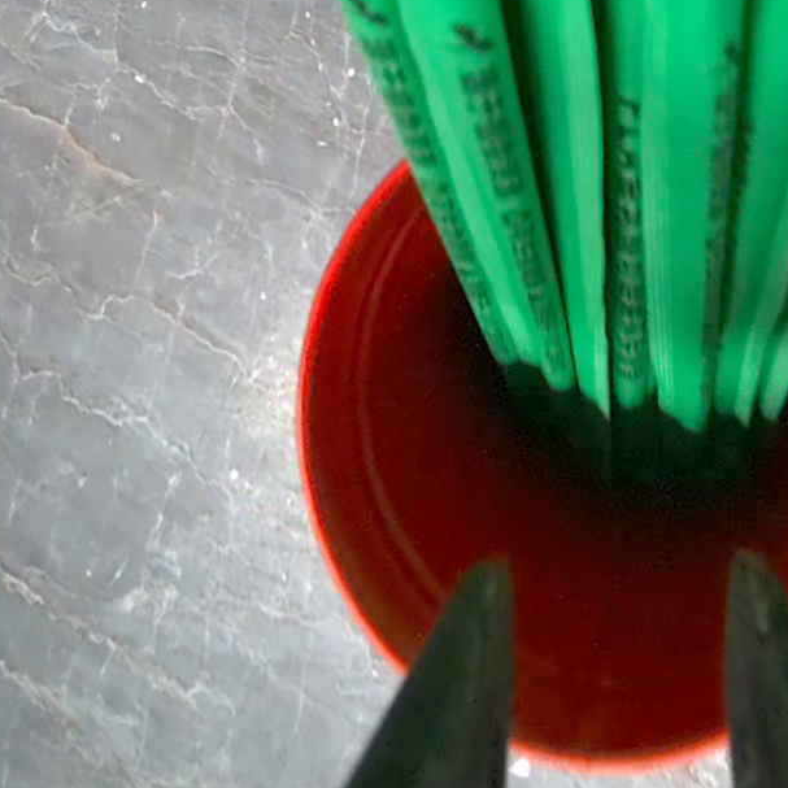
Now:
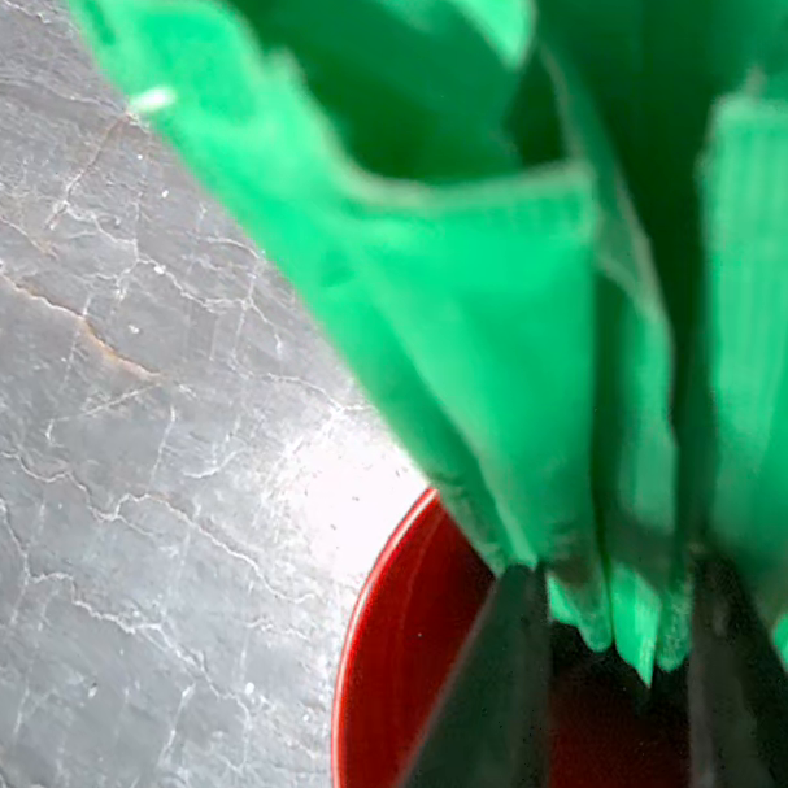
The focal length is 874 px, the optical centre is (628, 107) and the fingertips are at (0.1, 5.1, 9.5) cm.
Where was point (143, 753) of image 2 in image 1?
[132, 536]
